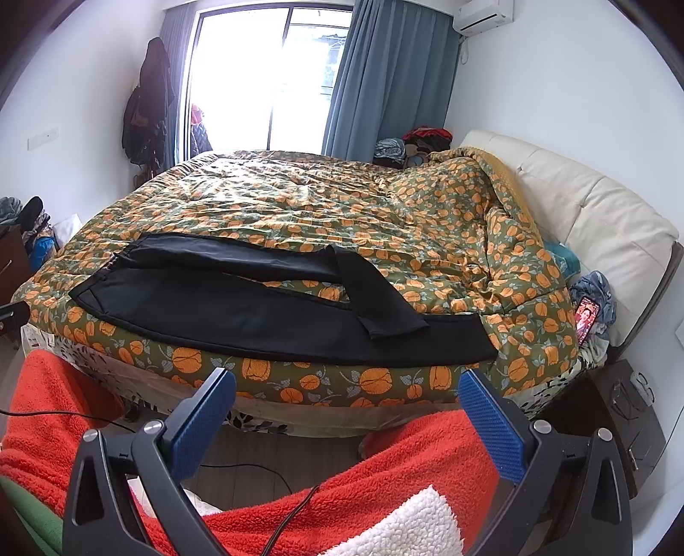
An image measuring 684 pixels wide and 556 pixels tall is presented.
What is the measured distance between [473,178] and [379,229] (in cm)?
59.4

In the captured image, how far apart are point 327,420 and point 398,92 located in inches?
103.46

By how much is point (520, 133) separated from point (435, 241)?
3.546 feet

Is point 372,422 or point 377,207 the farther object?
point 377,207

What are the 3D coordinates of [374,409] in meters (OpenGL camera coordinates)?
(0.049, -0.201, -0.421)

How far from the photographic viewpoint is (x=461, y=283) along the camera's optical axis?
0.665 meters

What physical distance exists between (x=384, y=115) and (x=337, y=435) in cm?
251.3

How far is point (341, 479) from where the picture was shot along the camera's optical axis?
225 mm

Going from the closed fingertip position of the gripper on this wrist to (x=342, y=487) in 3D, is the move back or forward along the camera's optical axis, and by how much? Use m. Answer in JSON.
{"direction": "forward", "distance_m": 0.070}

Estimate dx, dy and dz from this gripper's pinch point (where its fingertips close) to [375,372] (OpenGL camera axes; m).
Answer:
(0.046, -0.088, -0.269)

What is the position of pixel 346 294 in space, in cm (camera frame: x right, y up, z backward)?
(0.2, -0.3, -54.0)

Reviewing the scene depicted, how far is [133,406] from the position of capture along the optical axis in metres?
0.577

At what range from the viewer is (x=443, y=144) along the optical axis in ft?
6.690

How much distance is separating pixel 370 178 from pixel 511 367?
1317mm

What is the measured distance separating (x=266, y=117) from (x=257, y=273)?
2.533 m

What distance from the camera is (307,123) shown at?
7.166 feet

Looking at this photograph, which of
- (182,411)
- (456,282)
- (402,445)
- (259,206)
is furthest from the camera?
(259,206)

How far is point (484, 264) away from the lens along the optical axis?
78.2 centimetres

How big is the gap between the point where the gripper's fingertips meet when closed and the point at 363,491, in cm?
15.8

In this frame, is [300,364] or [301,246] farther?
[301,246]

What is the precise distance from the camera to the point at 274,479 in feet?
1.911

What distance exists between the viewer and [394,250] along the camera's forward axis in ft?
2.361

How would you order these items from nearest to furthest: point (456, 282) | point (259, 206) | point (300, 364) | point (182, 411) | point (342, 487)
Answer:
point (182, 411) → point (342, 487) → point (300, 364) → point (456, 282) → point (259, 206)

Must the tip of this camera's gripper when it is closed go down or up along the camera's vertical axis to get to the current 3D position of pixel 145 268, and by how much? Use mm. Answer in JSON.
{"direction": "up", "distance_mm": 95}

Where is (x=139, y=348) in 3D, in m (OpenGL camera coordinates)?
(-0.346, -0.093, -0.330)

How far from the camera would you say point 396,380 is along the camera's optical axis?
0.402m

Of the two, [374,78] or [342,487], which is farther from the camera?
[374,78]
